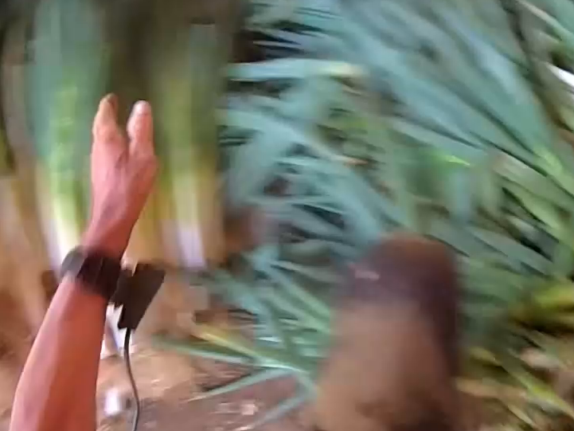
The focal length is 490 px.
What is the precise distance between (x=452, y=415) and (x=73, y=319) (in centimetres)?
37.0

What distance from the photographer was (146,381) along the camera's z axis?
804mm

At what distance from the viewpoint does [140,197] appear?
1.538 feet

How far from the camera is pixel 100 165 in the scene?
46.7 centimetres

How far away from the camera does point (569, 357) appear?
76.3cm

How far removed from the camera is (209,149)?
89.1 cm

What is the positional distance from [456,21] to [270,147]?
39.6cm

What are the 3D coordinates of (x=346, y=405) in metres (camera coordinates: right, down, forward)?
(0.051, 0.185, 0.448)

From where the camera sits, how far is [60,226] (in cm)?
71.0

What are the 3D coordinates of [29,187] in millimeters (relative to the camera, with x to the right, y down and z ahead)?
(-417, -33, 705)

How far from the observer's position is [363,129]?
799 millimetres

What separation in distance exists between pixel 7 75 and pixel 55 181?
19.9 cm

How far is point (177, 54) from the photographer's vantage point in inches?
33.62

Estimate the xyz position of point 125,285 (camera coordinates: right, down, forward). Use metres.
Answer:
(-0.167, 0.072, 0.481)

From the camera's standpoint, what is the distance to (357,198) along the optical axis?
83.4 centimetres
